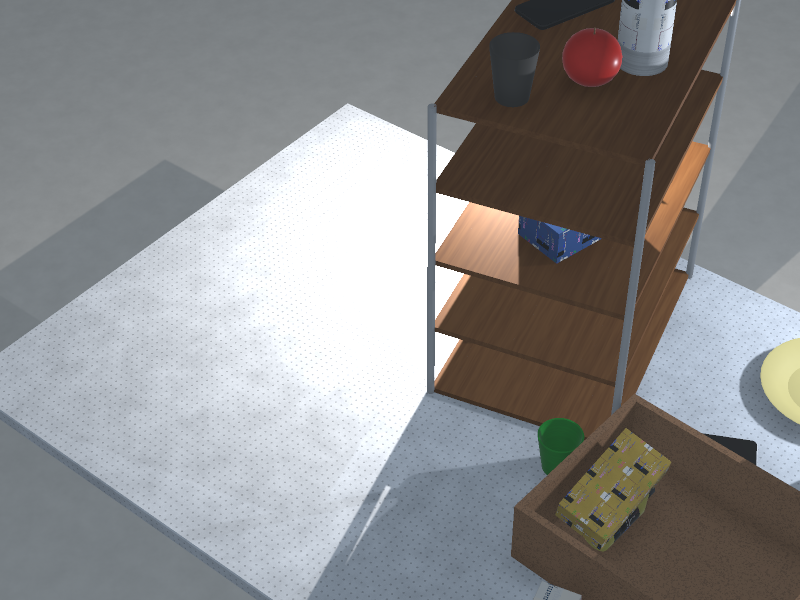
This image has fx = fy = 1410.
Could you estimate how far the box at x=612, y=488 is from the camera?
About 2.09 m

How far are the box at x=612, y=488 and the cup at x=557, y=441 from each other?
About 0.18 m

What distance separates the cup at x=557, y=441 from the camera?
About 2.25 m

What is the distance between the surface at x=543, y=469 and the surface at x=644, y=347, measured point to point?
About 0.33 m

Could you check if the surface at x=746, y=309 is closer to the camera than 3.3 m?
Yes

What is the depth value of the surface at x=575, y=586?
About 2.04 m

